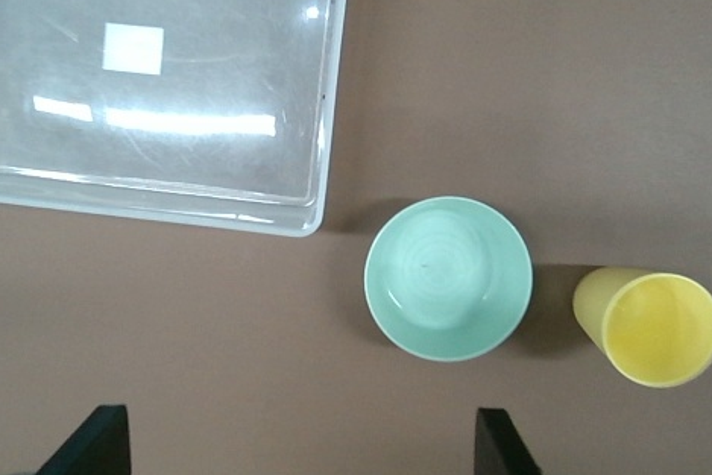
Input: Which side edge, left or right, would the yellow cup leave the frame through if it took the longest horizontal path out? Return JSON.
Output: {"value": "left"}
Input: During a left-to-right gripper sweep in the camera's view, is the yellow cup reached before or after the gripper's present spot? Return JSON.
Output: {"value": "after"}
